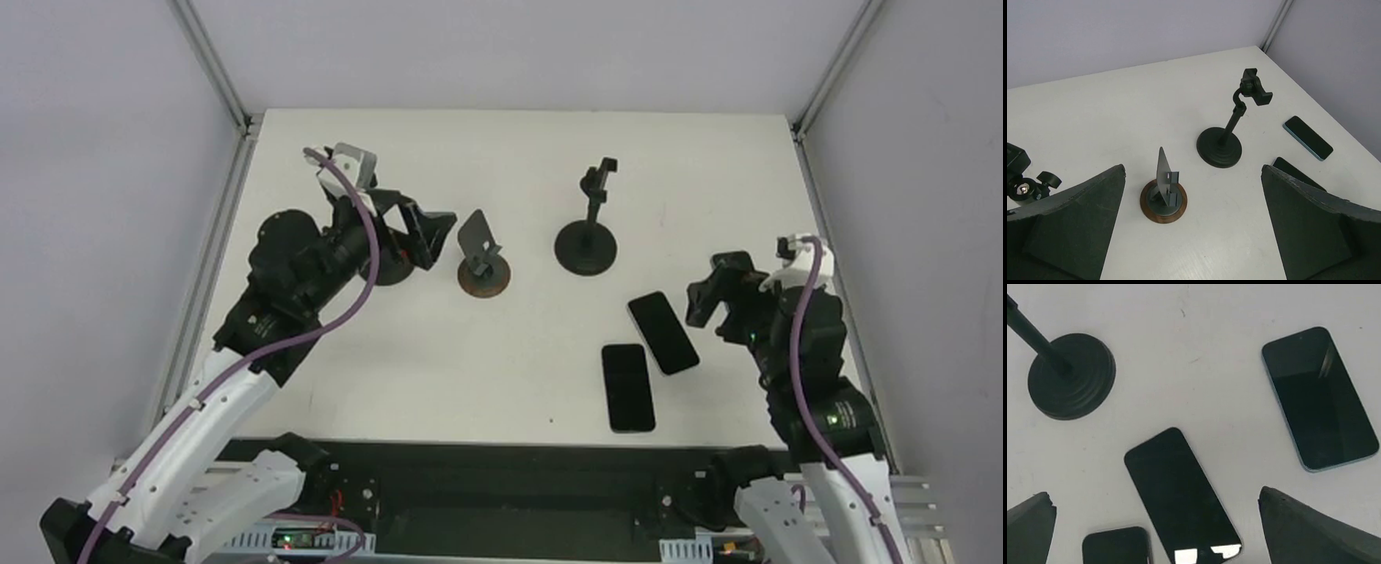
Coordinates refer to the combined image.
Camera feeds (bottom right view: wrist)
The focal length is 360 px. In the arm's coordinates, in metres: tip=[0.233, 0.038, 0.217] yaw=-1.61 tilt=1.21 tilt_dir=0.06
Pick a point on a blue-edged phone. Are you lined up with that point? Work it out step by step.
Blue-edged phone: at (1320, 398)
Spot straight below the gripper: (1211, 538)
Offset right in the picture ~ 0.111 m
Offset up in the picture ~ 0.129 m
Picture right, in the arm's axes = (cos(yaw), sin(yaw)) = (cos(-1.61), sin(-1.61)) = (-0.039, -0.999)
Picture up, in the arm's axes = (-sin(yaw), cos(yaw)) = (0.999, -0.039)
Move = offset right * picture right + offset up * picture up = 0.111 * (-0.039, -0.999) + 0.129 * (0.999, -0.039) = (0.125, -0.116) m
New position = tip + move = (0.233, 0.038) + (0.125, -0.116) = (0.358, -0.078) m
Length of the move = sqrt(0.125**2 + (-0.116)**2) = 0.171 m
Lined up (within 0.02 m)? 0.171 >= 0.02, so no
